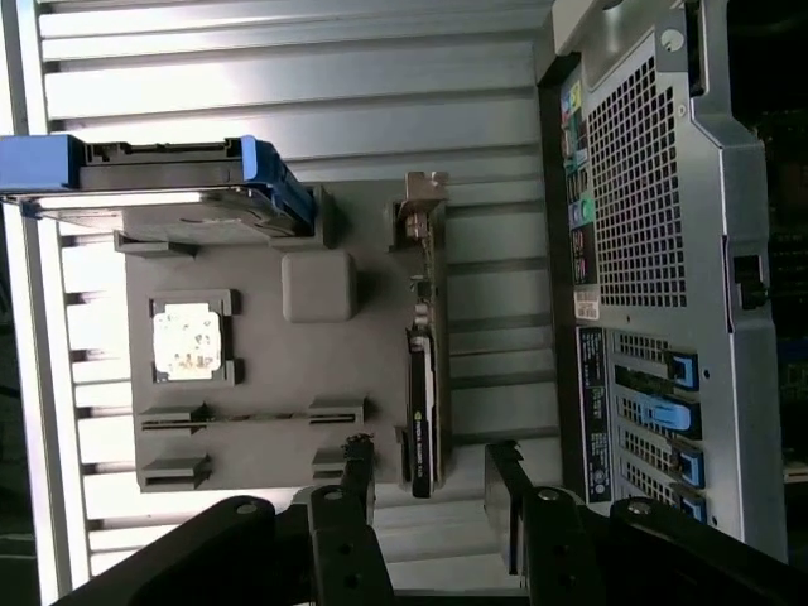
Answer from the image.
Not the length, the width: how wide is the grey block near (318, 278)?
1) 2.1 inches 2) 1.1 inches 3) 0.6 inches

2) 1.1 inches

